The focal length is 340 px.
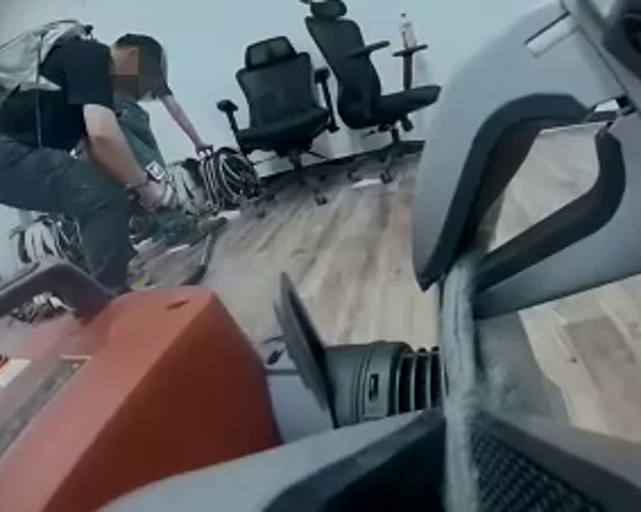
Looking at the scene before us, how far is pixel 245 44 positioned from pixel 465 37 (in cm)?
161.3

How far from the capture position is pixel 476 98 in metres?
0.097

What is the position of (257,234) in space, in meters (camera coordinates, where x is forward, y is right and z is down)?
(1.786, -0.318, -0.106)

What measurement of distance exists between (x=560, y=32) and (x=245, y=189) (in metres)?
2.585

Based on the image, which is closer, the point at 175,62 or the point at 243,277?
the point at 243,277

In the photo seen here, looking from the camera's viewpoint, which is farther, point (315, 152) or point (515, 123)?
point (315, 152)

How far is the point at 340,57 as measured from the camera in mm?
1898

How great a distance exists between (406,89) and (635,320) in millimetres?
2120

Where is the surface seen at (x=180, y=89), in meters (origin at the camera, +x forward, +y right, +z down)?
(2.726, -1.201, -1.310)

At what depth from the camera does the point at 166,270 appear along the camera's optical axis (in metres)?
1.795

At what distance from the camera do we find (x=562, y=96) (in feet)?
0.254

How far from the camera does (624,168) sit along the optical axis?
0.073 meters

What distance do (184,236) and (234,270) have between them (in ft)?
3.308

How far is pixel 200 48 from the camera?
254.0 centimetres

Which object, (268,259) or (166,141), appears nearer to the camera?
(268,259)

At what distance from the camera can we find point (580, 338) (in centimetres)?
51.7

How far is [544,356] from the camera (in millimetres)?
526
